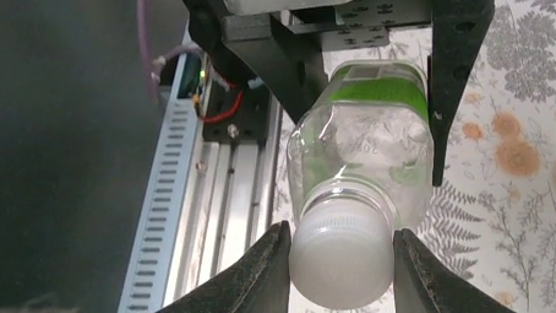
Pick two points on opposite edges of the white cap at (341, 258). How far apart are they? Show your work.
True size ≈ 3.4 cm
Endpoints: (341, 199), (341, 309)
Size in pixels = 309 - 199 = 110 px
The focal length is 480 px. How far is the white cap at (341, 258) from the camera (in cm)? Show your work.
Depth = focal length × true size / size in pixels = 480 × 3.4 / 110 = 14.8 cm
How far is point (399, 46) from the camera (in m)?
0.589
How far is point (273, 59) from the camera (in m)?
0.205
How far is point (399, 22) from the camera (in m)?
0.218
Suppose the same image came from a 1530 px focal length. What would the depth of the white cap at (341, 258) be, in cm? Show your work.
Depth = focal length × true size / size in pixels = 1530 × 3.4 / 110 = 47.3 cm
